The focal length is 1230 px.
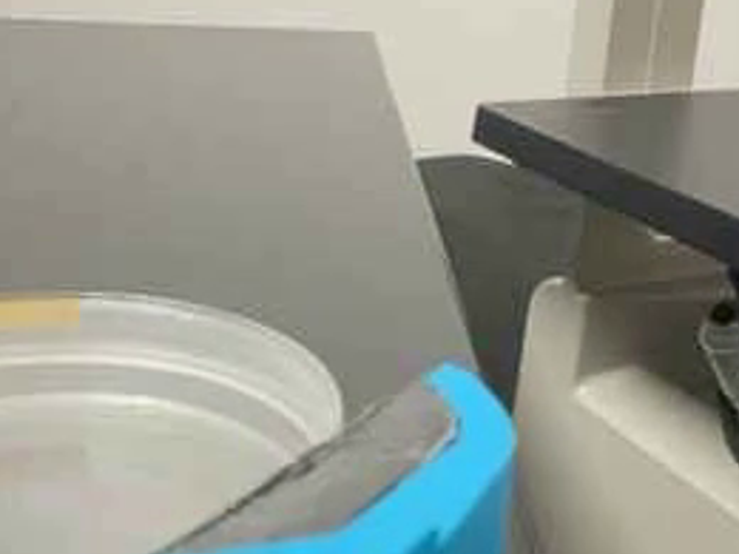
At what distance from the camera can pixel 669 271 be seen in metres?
0.401

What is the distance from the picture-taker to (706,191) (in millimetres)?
293

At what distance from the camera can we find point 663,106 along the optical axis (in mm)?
380

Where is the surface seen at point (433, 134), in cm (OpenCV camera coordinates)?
(5.5, -12.2, 105.7)

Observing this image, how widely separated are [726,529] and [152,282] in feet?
0.555

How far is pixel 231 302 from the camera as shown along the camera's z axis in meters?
0.277

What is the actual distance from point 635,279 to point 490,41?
0.664 m

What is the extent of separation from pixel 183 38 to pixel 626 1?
0.266 metres

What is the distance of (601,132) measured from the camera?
1.127 ft

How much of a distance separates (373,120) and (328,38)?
19.1 centimetres

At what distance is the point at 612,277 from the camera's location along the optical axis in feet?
1.302

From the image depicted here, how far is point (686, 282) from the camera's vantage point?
404mm

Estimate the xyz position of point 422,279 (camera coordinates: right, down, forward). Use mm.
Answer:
(13, 1, 296)

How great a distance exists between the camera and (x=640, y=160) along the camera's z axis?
0.316 meters

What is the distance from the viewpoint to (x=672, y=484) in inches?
13.98

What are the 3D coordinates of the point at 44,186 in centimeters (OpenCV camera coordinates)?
(-9.3, -2.6, 35.9)
